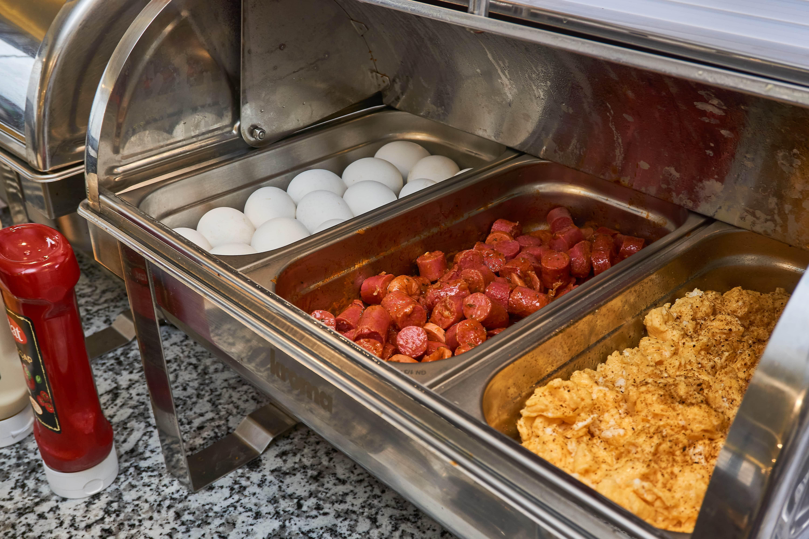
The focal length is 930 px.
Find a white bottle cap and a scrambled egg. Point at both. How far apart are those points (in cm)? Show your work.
White bottle cap: pixel (84, 478), depth ~ 73.6 cm
Scrambled egg: pixel (658, 406), depth ~ 54.2 cm
Offset across the image ~ 41.0 cm
Depth offset = 73.6 - 54.2 = 19.4 cm
Total distance = sqrt(offset across the image**2 + depth offset**2) = sqrt(41.0**2 + 19.4**2) = 45.4 cm
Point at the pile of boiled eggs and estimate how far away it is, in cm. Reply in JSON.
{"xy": [319, 201], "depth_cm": 74.6}
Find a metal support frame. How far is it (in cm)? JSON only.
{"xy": [165, 406], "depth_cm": 72.3}
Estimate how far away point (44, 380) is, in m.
0.698
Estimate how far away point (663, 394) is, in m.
0.550
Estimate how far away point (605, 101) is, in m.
0.639
